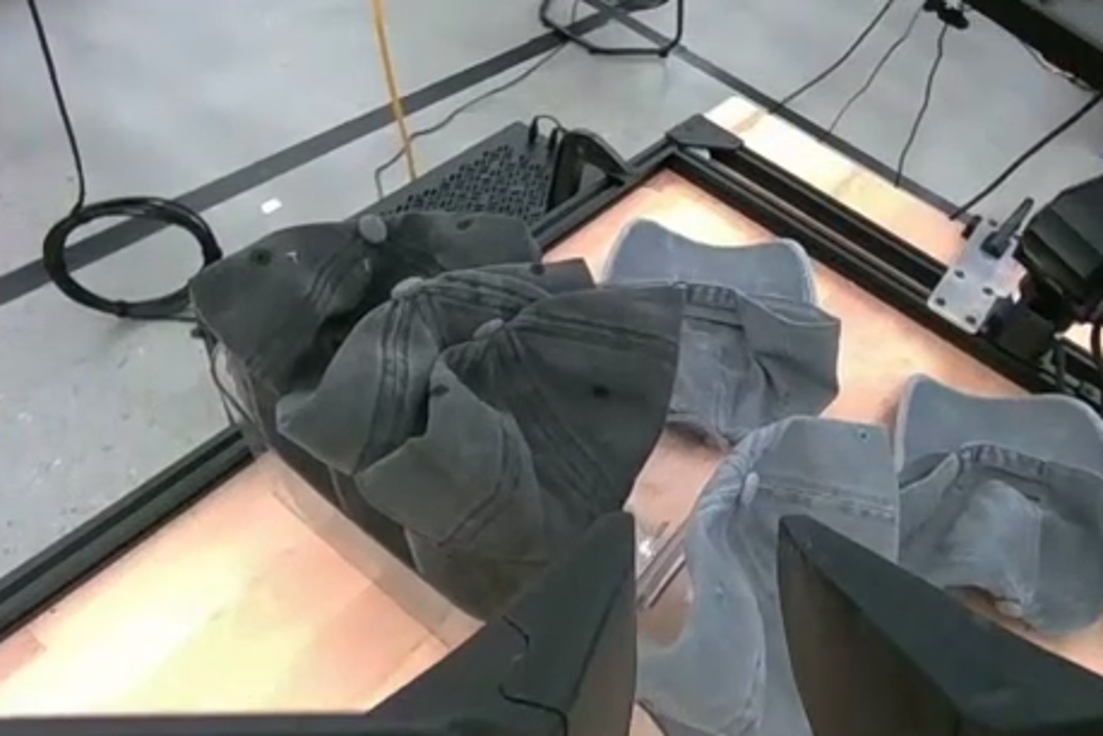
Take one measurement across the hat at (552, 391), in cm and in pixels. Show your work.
True size ≈ 18.1 cm
Edges: (399, 521), (671, 292)
Size in the image = sqrt((671 - 399)^2 + (521 - 292)^2) = 356 px
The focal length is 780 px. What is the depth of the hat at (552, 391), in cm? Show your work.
Depth = focal length * true size / size in the image = 780 * 18.1 / 356 = 39.7 cm
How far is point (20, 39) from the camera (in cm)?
202.8
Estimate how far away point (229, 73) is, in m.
2.119
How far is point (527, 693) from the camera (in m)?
0.060
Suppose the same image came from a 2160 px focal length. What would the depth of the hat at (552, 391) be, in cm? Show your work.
Depth = focal length * true size / size in the image = 2160 * 18.1 / 356 = 109.8 cm
